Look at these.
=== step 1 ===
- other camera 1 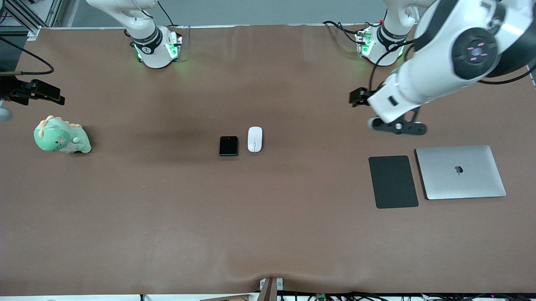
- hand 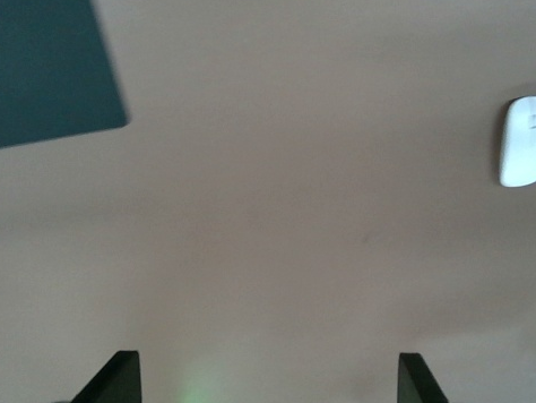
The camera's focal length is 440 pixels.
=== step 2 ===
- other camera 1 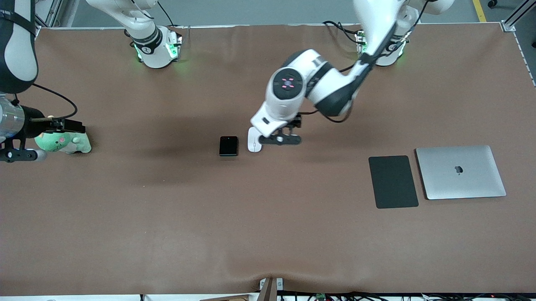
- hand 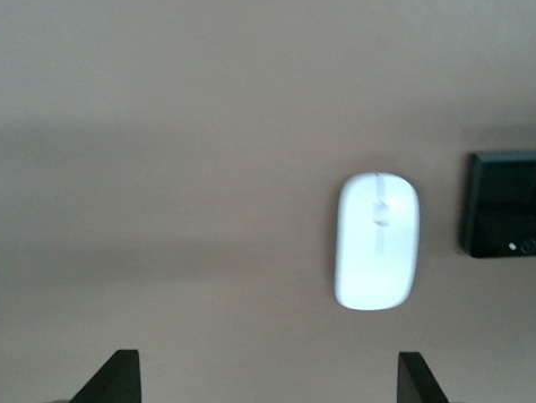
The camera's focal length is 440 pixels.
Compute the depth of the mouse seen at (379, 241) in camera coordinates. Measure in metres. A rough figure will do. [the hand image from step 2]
0.32 meters
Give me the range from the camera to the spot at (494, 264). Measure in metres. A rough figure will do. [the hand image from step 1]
0.59 meters
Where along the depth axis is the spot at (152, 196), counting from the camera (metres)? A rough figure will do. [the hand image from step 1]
0.54 meters
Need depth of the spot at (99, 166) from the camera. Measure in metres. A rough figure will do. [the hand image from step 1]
0.52 meters
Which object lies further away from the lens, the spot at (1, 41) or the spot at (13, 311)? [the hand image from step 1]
the spot at (13, 311)
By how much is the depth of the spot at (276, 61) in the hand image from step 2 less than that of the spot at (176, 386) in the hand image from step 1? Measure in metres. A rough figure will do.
0.35 meters
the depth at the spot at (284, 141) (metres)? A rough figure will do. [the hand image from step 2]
0.32 meters
